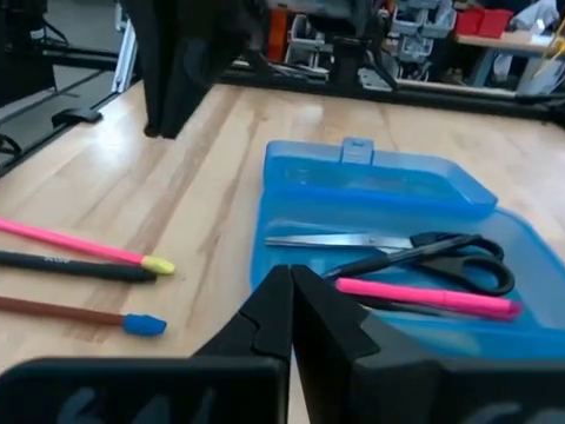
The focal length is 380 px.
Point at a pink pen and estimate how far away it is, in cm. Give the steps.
Position in the image: (497, 307)
Endpoints: (336, 283), (519, 312)
Apparent size = √((519 − 336)² + (312 − 283)²) = 185 px
Real size ≈ 12.4 cm
Distance = focal length × real size ÷ apparent size = 380 × 12.4 ÷ 185 = 25.5 cm
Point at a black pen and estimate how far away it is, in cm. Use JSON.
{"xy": [110, 271], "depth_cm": 27.2}
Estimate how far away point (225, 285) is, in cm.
27.6
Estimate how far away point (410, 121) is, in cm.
59.0
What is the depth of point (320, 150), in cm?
44.8
